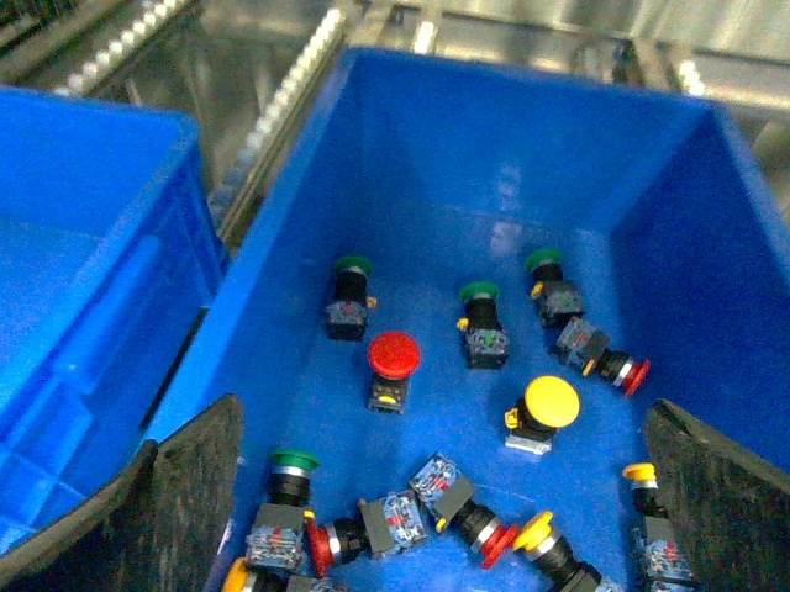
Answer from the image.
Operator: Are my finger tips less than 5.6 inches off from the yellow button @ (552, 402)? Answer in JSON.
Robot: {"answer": false}
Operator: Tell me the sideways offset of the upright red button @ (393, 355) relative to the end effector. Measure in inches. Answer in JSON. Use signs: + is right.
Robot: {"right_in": -0.4}
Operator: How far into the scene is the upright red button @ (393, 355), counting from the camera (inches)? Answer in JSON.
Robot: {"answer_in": 14.4}
